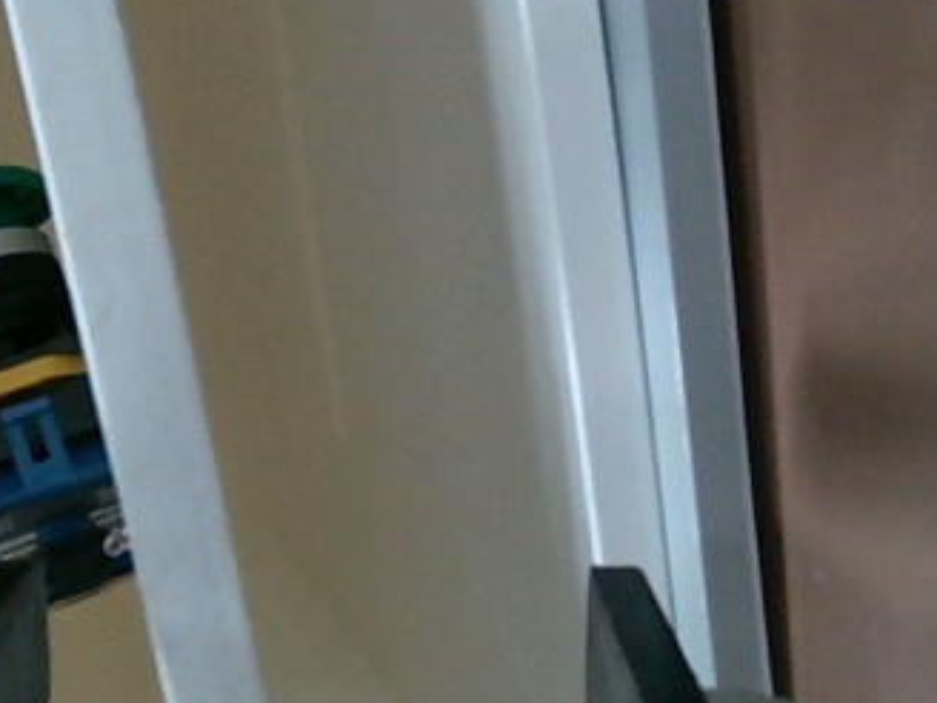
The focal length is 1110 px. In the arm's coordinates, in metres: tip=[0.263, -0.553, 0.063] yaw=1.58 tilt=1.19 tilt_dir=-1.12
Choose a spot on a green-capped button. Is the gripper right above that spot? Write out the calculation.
Green-capped button: at (4, 370)
Going straight down, the gripper lands at: (568, 549)
Error right in the image ≈ -0.056 m
Error up in the image ≈ 0.024 m
Image right, in the arm's axes = (cos(yaw), sin(yaw)) = (cos(1.58), sin(1.58)) = (-0.009, 1.000)
Image up, in the arm's axes = (-sin(yaw), cos(yaw)) = (-1.000, -0.009)
Move = error right × image right + error up × image up = -0.056 × (-0.009, 1.000) + 0.024 × (-1.000, -0.009) = (-0.023, -0.056) m
Goal = tip + move = (0.263, -0.553) + (-0.023, -0.056) = (0.240, -0.609) m
Distance to move = √((-0.023)² + (-0.056)²) = 0.061 m
Lined up (within 0.02 m)? 0.061 ≥ 0.02, so no
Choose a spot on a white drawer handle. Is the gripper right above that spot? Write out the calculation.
White drawer handle: at (75, 241)
Going straight down, the gripper lands at: (568, 549)
Error right in the image ≈ -0.005 m
Error up in the image ≈ 0.071 m
Image right, in the arm's axes = (cos(yaw), sin(yaw)) = (cos(1.58), sin(1.58)) = (-0.009, 1.000)
Image up, in the arm's axes = (-sin(yaw), cos(yaw)) = (-1.000, -0.009)
Move = error right × image right + error up × image up = -0.005 × (-0.009, 1.000) + 0.071 × (-1.000, -0.009) = (-0.071, -0.006) m
Goal = tip + move = (0.263, -0.553) + (-0.071, -0.006) = (0.192, -0.559) m
Distance to move = √((-0.071)² + (-0.006)²) = 0.071 m
Lined up (within 0.02 m)? 0.071 ≥ 0.02, so no
